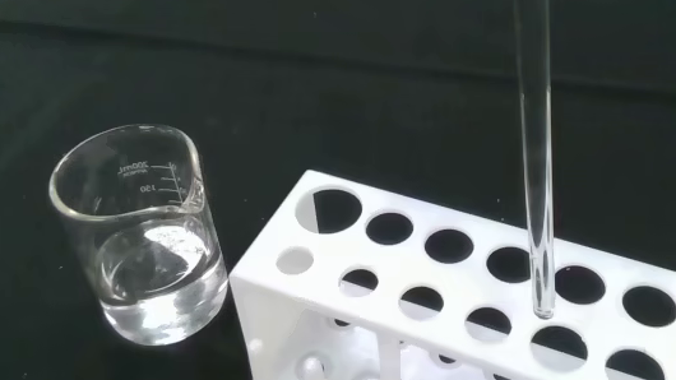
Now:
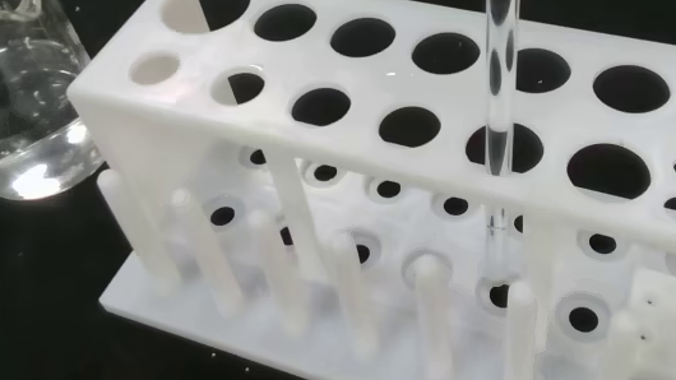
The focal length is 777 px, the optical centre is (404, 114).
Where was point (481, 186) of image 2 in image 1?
[546, 379]
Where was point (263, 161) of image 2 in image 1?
[345, 322]
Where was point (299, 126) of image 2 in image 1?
[406, 319]
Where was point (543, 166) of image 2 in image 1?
[589, 365]
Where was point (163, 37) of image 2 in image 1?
[300, 235]
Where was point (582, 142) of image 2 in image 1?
[615, 347]
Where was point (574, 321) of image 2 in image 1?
out of view
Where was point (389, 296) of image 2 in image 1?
out of view
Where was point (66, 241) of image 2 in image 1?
out of view
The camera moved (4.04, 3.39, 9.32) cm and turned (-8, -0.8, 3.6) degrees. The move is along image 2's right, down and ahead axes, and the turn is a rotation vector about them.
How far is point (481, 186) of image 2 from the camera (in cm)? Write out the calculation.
Same point in image 1: (546, 379)
Lens distortion: small
Corrected for the turn = (546, 379) rotated by (8, 0.8, -3.6) degrees = (564, 254)
Parallax in x = 564 - 481 = 83 px
Pixels from centre = 564 - 404 = 160 px
Depth = (focal length × move right - pixels from centre × move ahead) / parallax = (777 × 4.04 - 160 × 9.32) / 83 = (3139.08 - 1491.2) / 83 = 1647.88 / 83 = 19.9 cm
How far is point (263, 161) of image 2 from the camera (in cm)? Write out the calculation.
Same point in image 1: (345, 322)
Lens distortion: small
Corrected for the turn = (345, 322) rotated by (8, 0.8, -3.6) degrees = (367, 212)
Parallax in x = 367 - 263 = 104 px
Pixels from centre = 367 - 404 = -37 px
Depth = (focal length × move right - pixels from centre × move ahead) / parallax = (777 × 4.04 - (-37) × 9.32) / 104 = (3139.08 - (-344.84)) / 104 = 3483.92 / 104 = 33.5 cm
